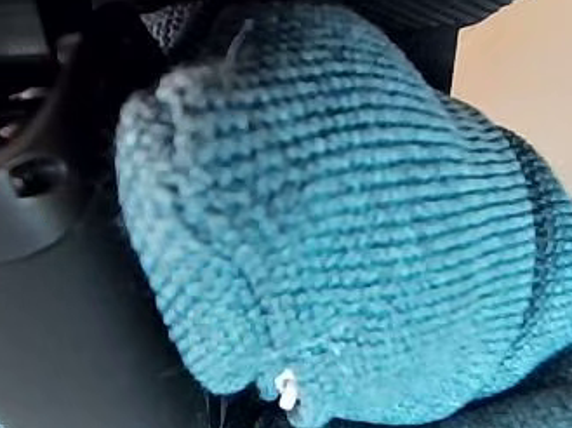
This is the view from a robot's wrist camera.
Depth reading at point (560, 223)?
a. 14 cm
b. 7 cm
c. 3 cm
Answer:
b. 7 cm
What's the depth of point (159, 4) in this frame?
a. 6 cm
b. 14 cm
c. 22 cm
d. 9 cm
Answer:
a. 6 cm
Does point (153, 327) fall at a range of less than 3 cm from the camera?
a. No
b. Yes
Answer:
a. No
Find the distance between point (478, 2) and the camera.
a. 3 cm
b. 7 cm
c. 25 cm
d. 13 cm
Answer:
b. 7 cm
